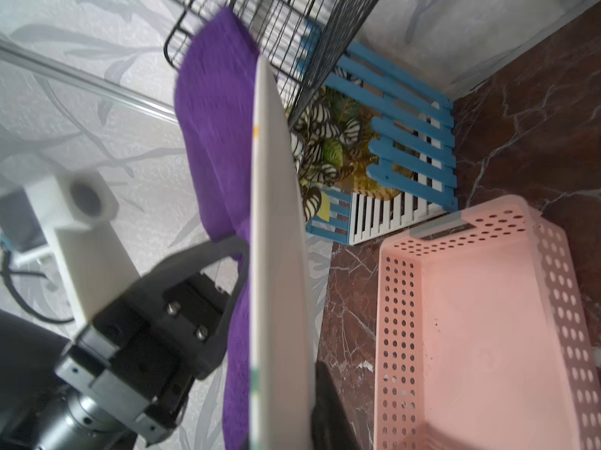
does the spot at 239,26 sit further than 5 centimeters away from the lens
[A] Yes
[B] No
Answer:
A
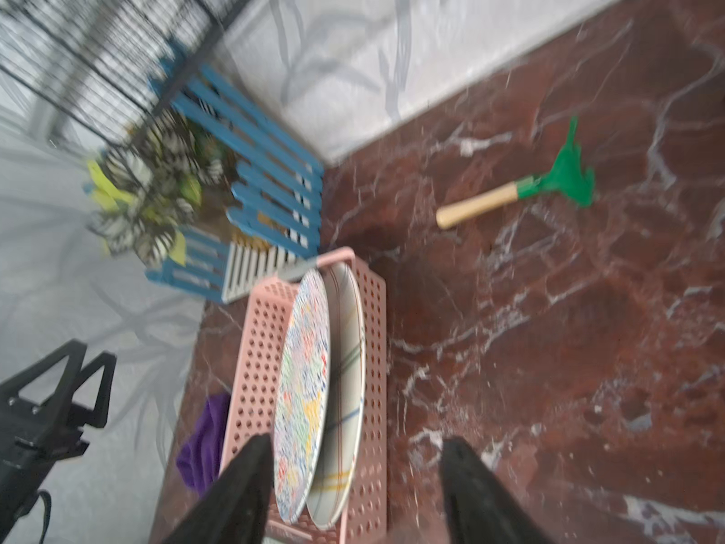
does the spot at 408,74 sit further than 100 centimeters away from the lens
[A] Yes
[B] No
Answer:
B
